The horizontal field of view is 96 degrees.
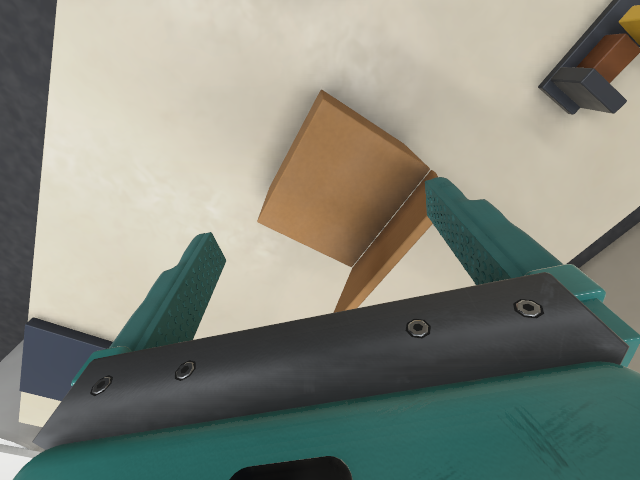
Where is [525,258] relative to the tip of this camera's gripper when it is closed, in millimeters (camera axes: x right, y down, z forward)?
(59, 14, -70)

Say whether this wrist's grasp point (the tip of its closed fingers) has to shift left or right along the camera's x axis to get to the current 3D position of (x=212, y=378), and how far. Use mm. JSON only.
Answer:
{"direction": "left", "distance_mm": 21}

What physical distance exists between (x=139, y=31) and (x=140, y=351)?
456 millimetres

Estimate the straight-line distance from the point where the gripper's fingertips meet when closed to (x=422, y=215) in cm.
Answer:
11.6

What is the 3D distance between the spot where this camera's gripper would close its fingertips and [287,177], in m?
0.210

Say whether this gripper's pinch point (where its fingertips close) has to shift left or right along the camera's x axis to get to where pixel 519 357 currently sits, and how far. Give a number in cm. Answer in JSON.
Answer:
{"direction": "right", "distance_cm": 3.4}

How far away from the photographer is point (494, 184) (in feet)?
1.588

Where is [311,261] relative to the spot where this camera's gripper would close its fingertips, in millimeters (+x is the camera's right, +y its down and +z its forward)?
(-15, 50, 410)

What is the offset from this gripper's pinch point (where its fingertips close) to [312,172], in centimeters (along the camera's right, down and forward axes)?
(-0.8, -7.2, 19.3)

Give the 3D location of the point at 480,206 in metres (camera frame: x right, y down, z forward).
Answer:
(0.060, -0.013, 0.109)

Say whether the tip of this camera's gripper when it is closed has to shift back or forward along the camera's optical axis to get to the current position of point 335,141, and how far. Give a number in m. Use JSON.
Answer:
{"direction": "forward", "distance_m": 0.175}

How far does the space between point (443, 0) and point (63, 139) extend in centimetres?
56.2

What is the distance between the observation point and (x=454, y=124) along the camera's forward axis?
43.3 cm

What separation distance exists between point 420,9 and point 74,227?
0.639 meters

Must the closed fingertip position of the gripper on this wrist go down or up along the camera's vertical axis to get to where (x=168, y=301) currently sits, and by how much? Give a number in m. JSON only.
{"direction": "down", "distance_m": 0.032}

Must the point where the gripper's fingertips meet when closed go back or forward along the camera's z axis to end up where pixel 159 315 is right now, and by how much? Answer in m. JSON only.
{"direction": "back", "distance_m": 0.048}

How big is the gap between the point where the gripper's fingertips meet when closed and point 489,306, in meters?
0.103

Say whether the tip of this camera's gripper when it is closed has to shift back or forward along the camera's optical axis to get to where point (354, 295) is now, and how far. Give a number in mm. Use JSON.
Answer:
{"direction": "forward", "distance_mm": 121}

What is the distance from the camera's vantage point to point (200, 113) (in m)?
0.421

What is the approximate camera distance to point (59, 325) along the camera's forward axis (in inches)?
25.35
